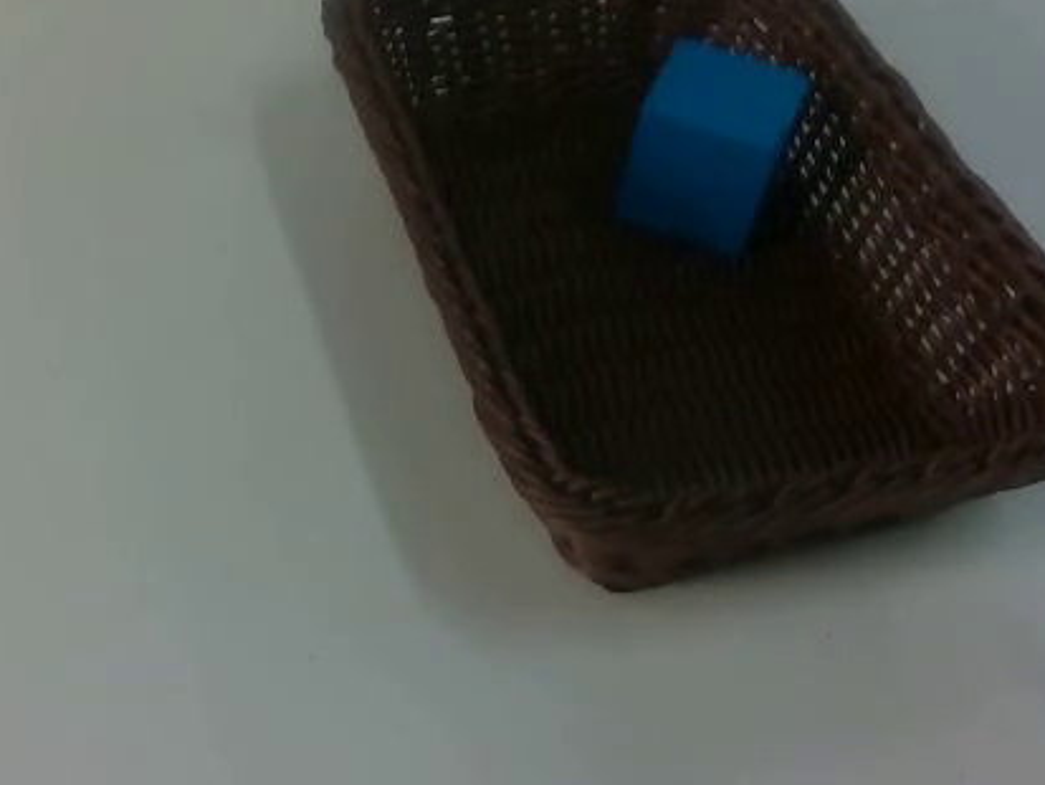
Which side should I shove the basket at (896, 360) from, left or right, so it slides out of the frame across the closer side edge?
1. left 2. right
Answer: 1
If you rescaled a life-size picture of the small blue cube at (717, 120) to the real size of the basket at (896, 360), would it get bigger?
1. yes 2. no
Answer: 1
